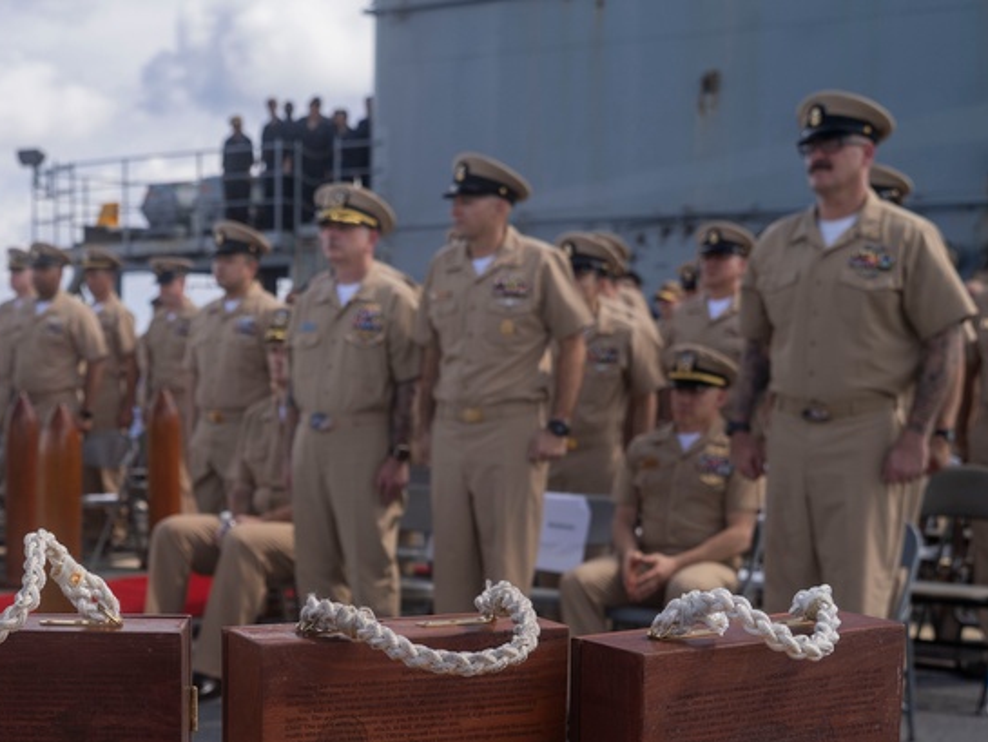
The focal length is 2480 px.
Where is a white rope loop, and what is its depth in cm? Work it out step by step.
Pixel: (434, 657)
Opposite edges: (298, 628), (541, 637)
Apparent size = √((541 − 298)² + (637 − 628)²) = 243 px
Physical size ≈ 23.1 cm
Distance = focal length × physical size ÷ apparent size = 2480 × 23.1 ÷ 243 = 235.8 cm
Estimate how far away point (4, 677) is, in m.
2.403
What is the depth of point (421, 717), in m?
2.386
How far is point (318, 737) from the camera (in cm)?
236.6
